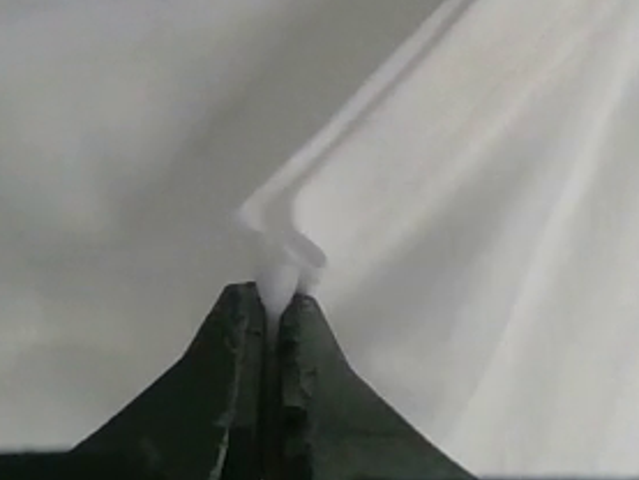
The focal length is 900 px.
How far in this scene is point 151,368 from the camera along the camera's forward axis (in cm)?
18.6

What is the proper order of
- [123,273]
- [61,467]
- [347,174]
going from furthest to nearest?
[123,273]
[347,174]
[61,467]

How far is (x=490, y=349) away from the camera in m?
0.19

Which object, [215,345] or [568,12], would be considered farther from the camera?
[568,12]

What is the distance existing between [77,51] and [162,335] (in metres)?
0.06

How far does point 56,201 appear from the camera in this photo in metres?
0.17

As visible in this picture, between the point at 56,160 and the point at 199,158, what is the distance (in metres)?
0.03

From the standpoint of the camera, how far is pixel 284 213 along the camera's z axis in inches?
6.35

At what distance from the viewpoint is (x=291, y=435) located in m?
0.09

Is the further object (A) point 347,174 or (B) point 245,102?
(B) point 245,102

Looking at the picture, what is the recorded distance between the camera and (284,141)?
0.20 meters

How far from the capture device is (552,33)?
171 mm

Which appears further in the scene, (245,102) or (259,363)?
(245,102)

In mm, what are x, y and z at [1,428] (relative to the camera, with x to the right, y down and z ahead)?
(-62, 37, 174)

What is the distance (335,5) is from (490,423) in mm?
98

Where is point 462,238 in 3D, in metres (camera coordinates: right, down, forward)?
(0.028, 0.000, 0.177)

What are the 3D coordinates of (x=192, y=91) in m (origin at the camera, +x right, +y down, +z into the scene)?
(-0.026, -0.031, 0.185)

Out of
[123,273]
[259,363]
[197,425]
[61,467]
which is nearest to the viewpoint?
[61,467]

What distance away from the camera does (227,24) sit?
18.6 centimetres

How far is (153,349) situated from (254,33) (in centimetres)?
7.0

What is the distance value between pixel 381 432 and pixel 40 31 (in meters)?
0.12

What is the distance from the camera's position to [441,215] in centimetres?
17.3
